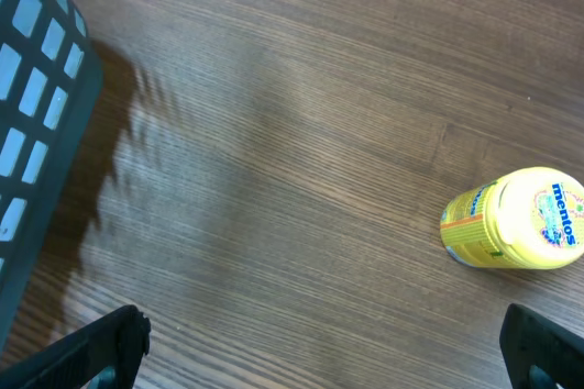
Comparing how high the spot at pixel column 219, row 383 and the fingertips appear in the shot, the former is lower.
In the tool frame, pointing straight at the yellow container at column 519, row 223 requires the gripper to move down.
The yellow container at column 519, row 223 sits 13.7 cm from the gripper's fingertips.
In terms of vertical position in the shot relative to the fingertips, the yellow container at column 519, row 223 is further up.
